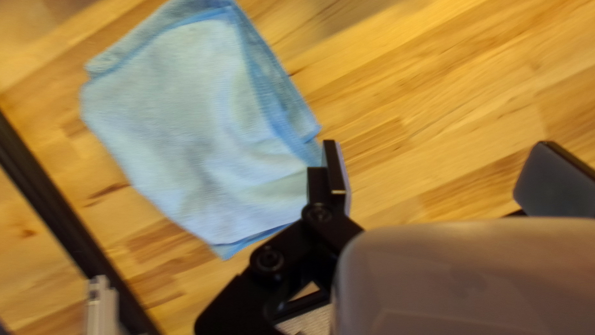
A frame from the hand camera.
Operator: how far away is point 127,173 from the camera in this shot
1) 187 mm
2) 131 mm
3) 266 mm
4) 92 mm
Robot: 3
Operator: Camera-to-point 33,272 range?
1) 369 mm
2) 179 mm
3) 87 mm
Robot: 1
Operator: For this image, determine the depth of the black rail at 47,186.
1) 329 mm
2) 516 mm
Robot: 1
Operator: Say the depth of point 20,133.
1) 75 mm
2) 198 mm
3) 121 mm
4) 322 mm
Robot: 4
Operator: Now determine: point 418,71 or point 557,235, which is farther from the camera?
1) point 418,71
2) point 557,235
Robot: 1
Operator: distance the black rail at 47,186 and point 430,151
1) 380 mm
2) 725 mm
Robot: 1
